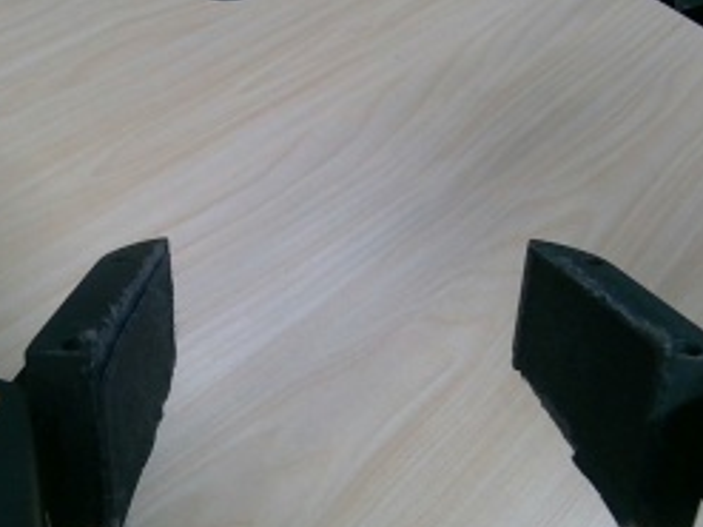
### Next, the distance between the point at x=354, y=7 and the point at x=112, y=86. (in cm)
Somewhere around 17.2 centimetres.

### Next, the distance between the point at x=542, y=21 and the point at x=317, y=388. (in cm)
Somewhere around 31.2 centimetres.

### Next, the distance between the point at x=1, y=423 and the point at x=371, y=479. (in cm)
Somewhere around 21.2 centimetres.

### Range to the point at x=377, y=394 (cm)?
Roughly 27.5 centimetres from the viewpoint.

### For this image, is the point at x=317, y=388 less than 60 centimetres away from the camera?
yes

